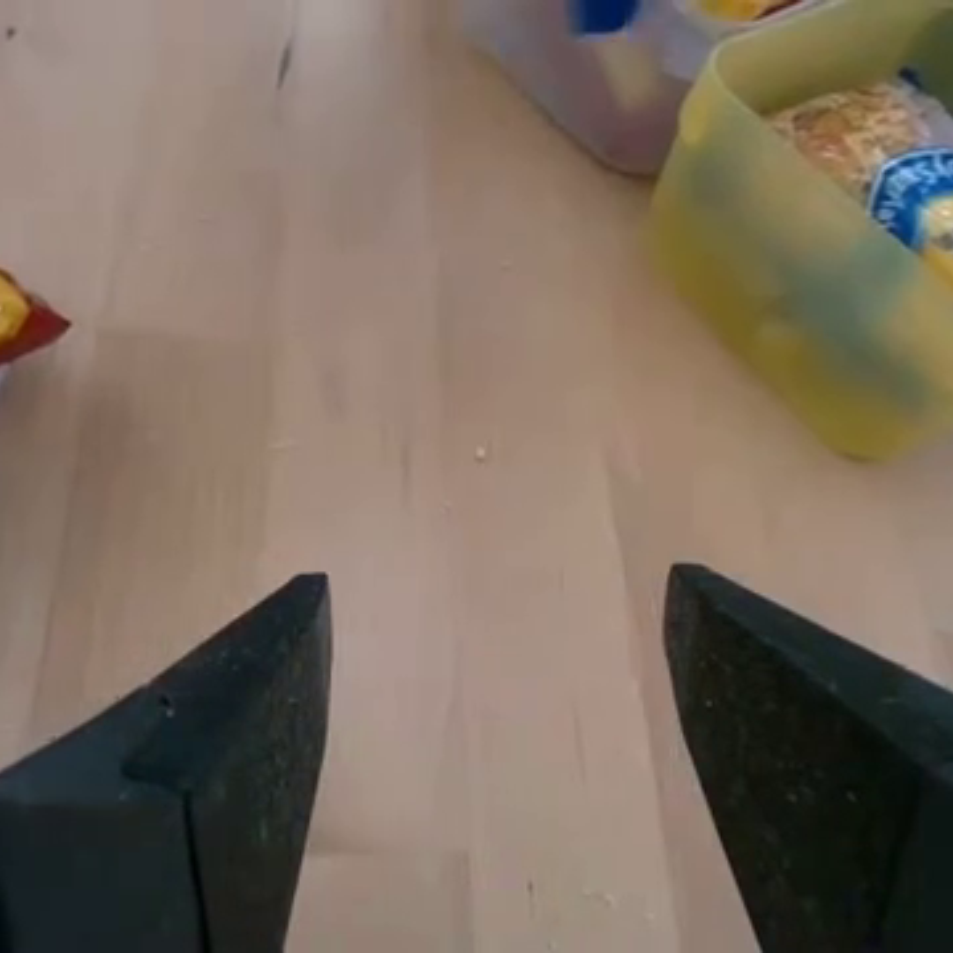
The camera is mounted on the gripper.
Query: After exchanging the two side halves of this picture, would the left half contain the part of the yellow container at (866, 340)?
A) no
B) yes
Result: B) yes
Query: Trimming one side off the image so that the yellow container at (866, 340) stays in, which side goes, the left or right?
A) left
B) right
Result: A) left
